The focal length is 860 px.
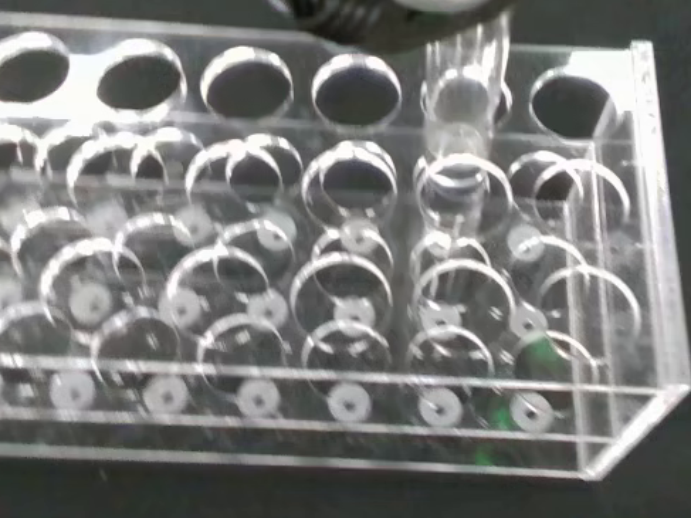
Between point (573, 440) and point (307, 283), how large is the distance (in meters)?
0.09

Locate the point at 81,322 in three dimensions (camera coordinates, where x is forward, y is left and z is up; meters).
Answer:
(0.243, 0.072, -0.018)

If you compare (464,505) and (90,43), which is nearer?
(464,505)

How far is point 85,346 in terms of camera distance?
0.24m

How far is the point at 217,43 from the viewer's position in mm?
286

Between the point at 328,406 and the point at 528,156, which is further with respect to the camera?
the point at 528,156

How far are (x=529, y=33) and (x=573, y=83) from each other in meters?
0.03

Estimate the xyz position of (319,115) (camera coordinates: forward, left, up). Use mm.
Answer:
(274, 8, 45)

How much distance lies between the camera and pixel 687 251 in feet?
0.83

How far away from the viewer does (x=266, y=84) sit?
0.917 feet

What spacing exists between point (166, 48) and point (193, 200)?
58 millimetres

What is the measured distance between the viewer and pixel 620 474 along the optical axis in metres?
0.22

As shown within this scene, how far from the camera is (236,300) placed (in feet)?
0.81

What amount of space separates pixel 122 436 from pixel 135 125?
3.84 inches

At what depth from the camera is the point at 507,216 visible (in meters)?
0.26

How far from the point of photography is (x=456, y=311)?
0.24 meters
